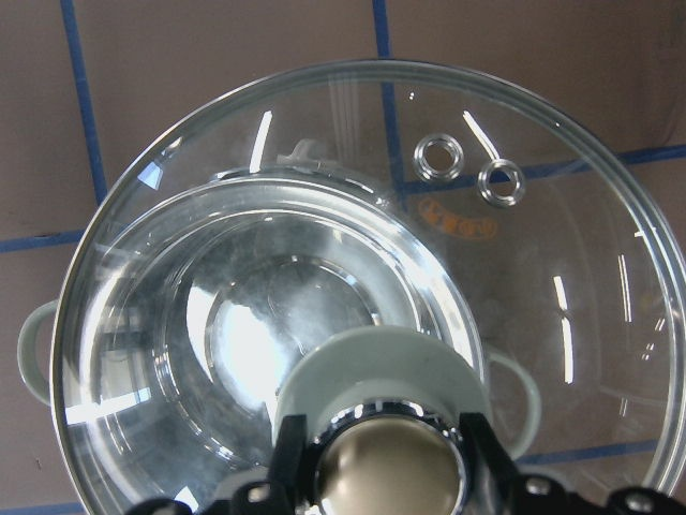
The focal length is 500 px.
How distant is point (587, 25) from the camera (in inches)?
14.57

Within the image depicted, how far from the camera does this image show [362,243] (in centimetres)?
25.4

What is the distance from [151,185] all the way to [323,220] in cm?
8.4

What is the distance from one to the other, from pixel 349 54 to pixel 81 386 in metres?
0.299

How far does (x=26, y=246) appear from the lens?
16.24 inches

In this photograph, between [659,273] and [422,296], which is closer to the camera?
[659,273]

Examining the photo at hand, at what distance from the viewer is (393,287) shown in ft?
0.884

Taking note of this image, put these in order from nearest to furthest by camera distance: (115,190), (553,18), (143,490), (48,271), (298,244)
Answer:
(115,190) < (143,490) < (298,244) < (553,18) < (48,271)

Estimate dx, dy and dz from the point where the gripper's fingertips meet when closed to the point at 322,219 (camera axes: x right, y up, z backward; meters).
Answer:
(-0.024, 0.077, -0.083)

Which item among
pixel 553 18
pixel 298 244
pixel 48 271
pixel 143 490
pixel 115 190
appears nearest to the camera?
pixel 115 190

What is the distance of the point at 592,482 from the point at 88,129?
0.492 meters

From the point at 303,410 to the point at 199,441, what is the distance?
11.2cm

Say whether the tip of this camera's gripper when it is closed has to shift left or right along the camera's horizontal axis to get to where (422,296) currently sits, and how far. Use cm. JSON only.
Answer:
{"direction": "right", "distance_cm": 2.9}

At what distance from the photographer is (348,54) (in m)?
0.382

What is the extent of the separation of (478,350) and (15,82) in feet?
1.338

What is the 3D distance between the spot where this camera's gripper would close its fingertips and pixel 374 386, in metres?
0.025

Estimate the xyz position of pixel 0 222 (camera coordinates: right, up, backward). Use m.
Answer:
(-0.291, 0.026, -0.411)

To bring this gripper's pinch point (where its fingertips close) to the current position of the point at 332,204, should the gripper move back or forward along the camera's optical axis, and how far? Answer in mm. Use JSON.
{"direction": "forward", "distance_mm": 76}

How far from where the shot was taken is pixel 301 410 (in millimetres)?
150

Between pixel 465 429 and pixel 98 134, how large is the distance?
37.5 cm

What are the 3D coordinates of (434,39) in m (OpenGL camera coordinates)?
(0.065, 0.164, -0.377)

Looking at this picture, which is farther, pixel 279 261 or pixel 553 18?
pixel 553 18

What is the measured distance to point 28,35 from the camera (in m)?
0.389

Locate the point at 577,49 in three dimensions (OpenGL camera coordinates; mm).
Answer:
(172, 154, -373)

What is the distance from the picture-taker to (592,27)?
0.370 metres

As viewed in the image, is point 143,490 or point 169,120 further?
point 169,120

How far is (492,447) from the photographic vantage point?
131 millimetres
